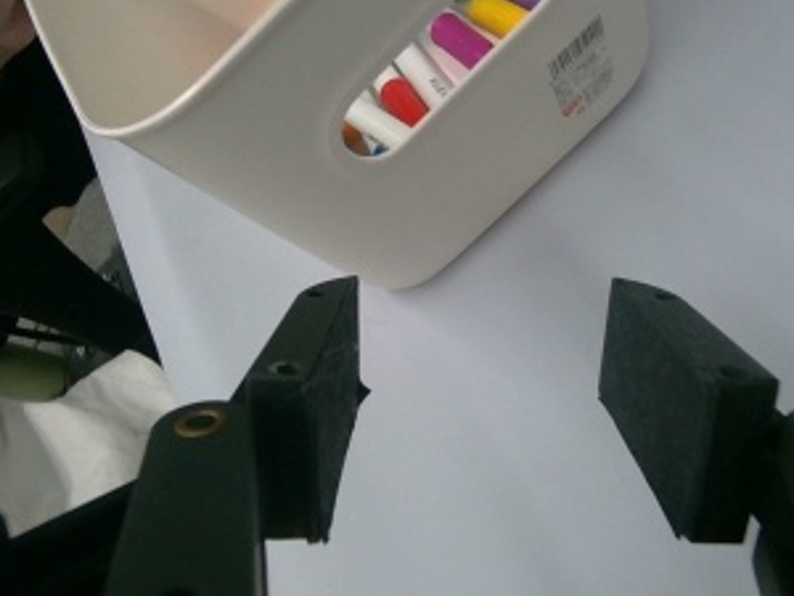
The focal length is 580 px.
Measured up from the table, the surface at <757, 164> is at 0.0cm.
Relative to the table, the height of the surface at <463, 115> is 7.4cm.
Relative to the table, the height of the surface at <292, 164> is 11.0cm.
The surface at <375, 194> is 7.6cm above the table.
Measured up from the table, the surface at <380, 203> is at 7.0cm.
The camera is 21.9cm above the table.
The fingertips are 12.0cm off the table.
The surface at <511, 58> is 7.8cm above the table.
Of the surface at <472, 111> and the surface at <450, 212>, the surface at <450, 212> is lower.
